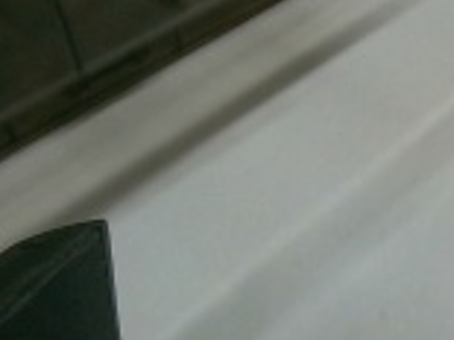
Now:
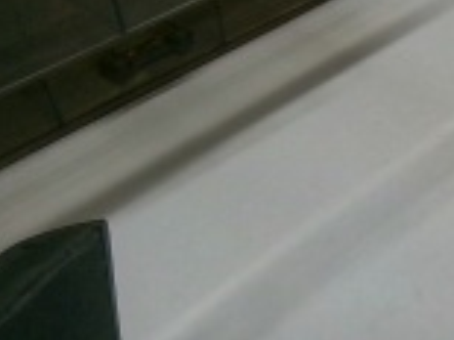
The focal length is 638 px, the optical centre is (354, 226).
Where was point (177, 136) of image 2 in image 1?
[136, 148]
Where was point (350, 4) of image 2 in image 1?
[308, 1]
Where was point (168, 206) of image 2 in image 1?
[130, 225]
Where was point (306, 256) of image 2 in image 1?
[271, 276]
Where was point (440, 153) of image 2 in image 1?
[402, 165]
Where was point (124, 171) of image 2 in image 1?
[83, 187]
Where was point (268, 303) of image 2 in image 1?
[235, 326]
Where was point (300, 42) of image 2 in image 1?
[259, 45]
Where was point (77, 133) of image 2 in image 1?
[32, 146]
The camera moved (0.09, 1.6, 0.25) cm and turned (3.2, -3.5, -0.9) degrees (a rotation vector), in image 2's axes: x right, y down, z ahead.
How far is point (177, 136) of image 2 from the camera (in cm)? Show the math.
Match in image 1: (136, 148)
Lens distortion: small
With the camera's turn undone = (136, 148) rotated by (-3.2, 3.5, 0.9) degrees = (181, 182)
Disparity in y = 182 - 136 = 46 px
Pixels from centre = 182 - 226 = -44 px
Depth = (focal length * move down - pixels from centre * move ahead) / disparity = (638 * 1.6 - (-44) * 0.25) / 46 = (1020.8 - (-11)) / 46 = 1031.8 / 46 = 22.4 cm
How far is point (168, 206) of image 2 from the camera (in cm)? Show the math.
Match in image 1: (130, 225)
Lens distortion: small
With the camera's turn undone = (130, 225) rotated by (-3.2, 3.5, 0.9) degrees = (172, 257)
Disparity in y = 257 - 206 = 51 px
Pixels from centre = 257 - 226 = 31 px
Depth = (focal length * move down - pixels from centre * move ahead) / disparity = (638 * 1.6 - 31 * 0.25) / 51 = (1020.8 - 7.75) / 51 = 1013.05 / 51 = 19.9 cm
